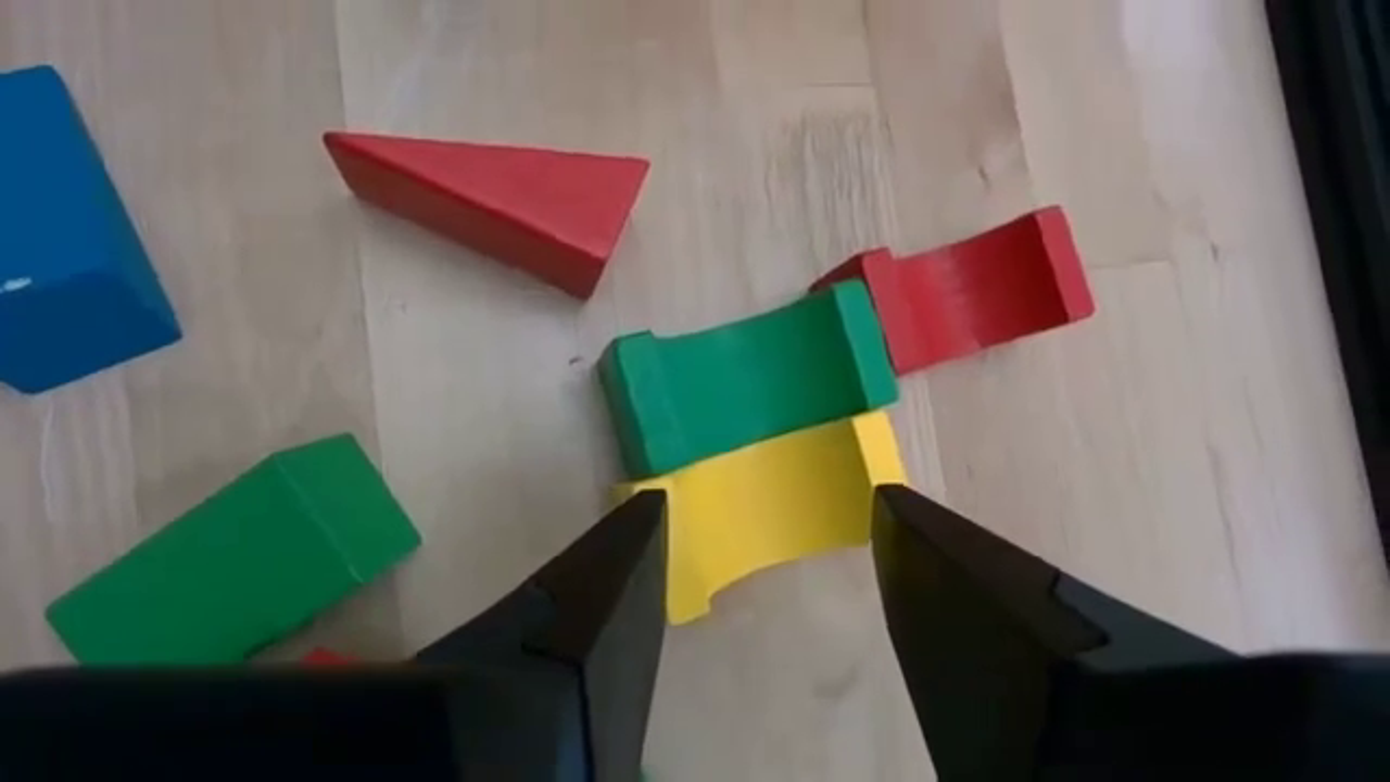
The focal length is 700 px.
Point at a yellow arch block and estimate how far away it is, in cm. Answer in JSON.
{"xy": [756, 522], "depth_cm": 15.9}
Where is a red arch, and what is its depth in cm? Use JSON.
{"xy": [969, 292], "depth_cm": 18.5}
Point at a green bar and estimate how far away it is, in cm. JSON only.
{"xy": [229, 550], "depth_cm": 13.1}
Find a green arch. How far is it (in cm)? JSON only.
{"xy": [746, 389], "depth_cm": 16.3}
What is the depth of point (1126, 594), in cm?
19.9
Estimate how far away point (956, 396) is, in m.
0.19
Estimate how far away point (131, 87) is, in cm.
15.1
